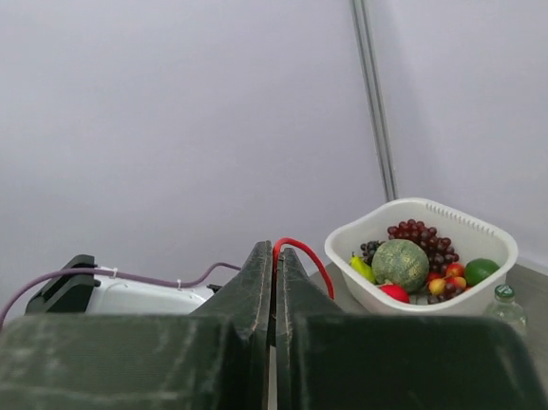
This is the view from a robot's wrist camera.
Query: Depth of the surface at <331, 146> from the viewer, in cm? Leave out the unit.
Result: 99.2
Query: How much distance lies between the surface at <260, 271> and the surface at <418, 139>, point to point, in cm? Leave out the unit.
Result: 94.3
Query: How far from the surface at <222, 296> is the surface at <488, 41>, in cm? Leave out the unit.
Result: 80.0
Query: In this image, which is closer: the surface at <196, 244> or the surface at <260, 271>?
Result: surface at <260, 271>
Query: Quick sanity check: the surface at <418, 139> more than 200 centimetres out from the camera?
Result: no
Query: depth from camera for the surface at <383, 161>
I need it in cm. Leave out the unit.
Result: 107.6
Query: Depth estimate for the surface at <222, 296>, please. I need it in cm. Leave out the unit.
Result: 9.2
